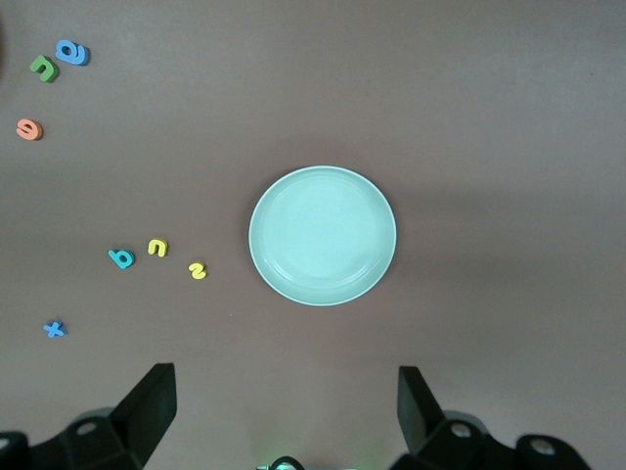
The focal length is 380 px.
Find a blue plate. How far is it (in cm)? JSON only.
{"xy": [323, 224], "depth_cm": 52.6}
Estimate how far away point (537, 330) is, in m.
0.580
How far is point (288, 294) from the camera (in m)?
0.538
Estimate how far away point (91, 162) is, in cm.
50.0
